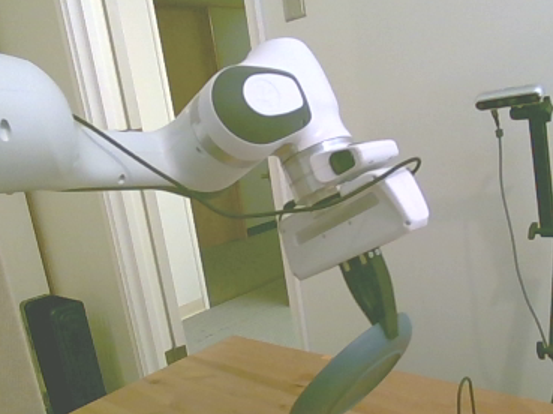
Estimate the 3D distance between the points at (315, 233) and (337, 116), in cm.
13.3
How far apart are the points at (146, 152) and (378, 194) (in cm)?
24.9
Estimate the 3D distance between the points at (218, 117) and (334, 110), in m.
0.15
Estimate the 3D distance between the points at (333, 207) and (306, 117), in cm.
10.3
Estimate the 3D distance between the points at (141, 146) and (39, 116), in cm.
18.2
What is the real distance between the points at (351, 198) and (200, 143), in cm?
16.8
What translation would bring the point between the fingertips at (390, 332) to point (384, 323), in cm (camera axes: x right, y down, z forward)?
-0.8, -1.1, -1.2
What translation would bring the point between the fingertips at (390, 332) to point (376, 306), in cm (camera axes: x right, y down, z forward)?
-1.6, -2.9, -1.1
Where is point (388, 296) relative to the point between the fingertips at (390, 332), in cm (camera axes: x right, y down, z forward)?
-0.3, -4.1, -0.8
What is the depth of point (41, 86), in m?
0.45
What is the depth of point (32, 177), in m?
0.46
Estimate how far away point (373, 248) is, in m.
0.64
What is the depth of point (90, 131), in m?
0.58
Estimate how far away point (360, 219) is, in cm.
62.6
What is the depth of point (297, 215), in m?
0.69
